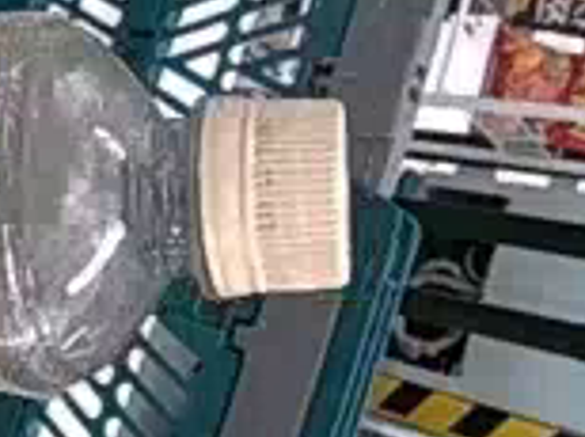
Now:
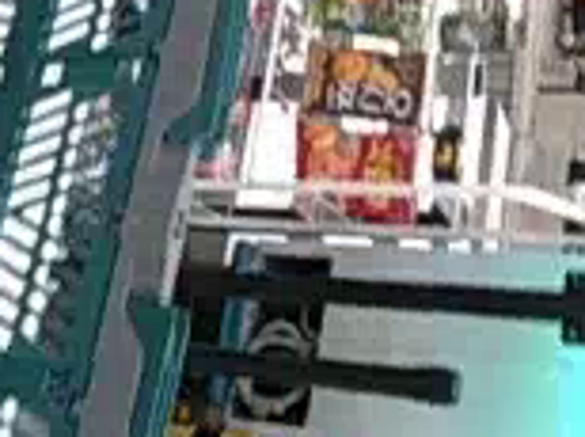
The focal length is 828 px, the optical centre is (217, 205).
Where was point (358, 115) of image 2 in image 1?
[570, 33]
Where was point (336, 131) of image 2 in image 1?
[541, 49]
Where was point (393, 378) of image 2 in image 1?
[570, 336]
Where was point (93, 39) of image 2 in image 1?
out of view
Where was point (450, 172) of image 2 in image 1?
out of view
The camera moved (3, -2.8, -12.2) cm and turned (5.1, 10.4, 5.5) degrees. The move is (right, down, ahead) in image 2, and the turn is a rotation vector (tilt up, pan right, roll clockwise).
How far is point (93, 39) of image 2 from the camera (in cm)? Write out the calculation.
Match in image 1: out of view, so can't triangulate
Depth by eye ≈ 46.5 cm
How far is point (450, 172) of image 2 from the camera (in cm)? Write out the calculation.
Match in image 1: out of view, so can't triangulate
Depth by eye ≈ 125.9 cm
